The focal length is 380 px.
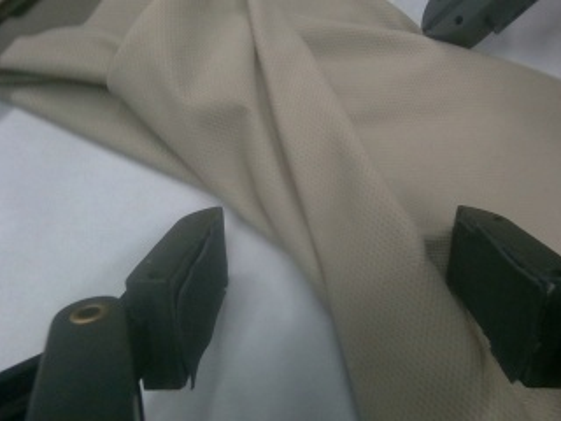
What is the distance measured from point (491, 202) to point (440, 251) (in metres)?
0.03

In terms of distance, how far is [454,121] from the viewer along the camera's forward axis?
0.13m

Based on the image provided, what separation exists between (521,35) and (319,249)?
0.15 meters

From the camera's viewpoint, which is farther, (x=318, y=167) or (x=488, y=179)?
(x=488, y=179)

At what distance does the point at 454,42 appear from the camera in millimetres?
134

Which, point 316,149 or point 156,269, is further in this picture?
point 316,149

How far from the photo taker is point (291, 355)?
106 mm

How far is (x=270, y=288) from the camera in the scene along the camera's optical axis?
0.11 metres

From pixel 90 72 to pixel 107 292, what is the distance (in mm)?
59

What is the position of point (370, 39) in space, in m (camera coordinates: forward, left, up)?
(0.130, -0.031, 0.059)

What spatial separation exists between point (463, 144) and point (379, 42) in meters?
0.05

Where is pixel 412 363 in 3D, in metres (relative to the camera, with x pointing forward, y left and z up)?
(0.084, -0.030, -0.035)

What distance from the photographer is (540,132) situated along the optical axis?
0.455 feet

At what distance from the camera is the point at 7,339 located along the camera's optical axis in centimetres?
9.8

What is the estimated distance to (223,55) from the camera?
0.12 m

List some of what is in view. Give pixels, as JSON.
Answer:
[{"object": "cloth", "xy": [386, 176]}]

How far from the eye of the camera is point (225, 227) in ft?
0.33

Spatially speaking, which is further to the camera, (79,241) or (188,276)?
(79,241)
